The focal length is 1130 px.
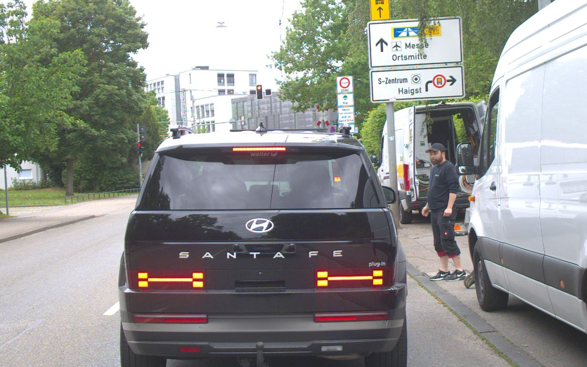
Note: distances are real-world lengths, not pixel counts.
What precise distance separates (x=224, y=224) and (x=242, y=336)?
27.5 inches

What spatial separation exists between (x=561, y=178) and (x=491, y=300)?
3550 mm

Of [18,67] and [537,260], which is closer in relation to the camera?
[537,260]

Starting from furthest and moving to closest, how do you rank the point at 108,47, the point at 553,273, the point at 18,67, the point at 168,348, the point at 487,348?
the point at 108,47
the point at 18,67
the point at 487,348
the point at 553,273
the point at 168,348

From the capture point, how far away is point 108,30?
195ft

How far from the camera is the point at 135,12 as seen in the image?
202 feet

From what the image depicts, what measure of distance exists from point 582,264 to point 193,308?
248cm

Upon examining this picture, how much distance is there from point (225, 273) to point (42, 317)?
5.10 meters

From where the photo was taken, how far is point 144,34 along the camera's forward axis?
60262mm

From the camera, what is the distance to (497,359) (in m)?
8.71

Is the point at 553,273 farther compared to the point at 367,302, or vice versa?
the point at 553,273

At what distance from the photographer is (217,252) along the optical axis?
264 inches

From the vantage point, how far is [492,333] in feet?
32.1

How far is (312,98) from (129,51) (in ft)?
38.9

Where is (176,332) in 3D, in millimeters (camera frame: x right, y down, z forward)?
(-692, 872, 6658)

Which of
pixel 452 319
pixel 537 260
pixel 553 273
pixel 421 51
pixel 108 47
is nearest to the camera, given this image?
pixel 553 273

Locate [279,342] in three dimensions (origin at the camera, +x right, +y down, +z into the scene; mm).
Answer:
(-82, 941, 6704)

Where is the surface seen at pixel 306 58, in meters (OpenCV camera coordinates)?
(0.75, -7.05, 63.81)

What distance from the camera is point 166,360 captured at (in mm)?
6704

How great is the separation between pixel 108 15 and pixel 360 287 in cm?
5503

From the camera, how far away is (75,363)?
8629mm

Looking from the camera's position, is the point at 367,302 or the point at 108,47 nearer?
the point at 367,302

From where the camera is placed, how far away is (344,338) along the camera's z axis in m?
6.65
